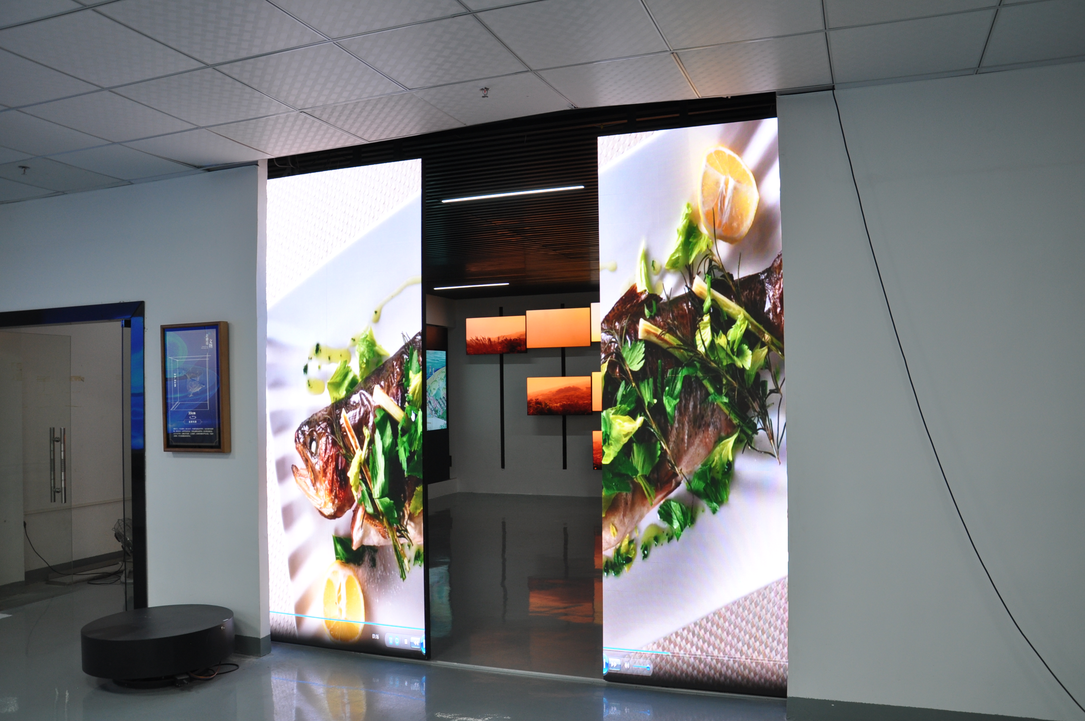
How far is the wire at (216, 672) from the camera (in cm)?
447.6
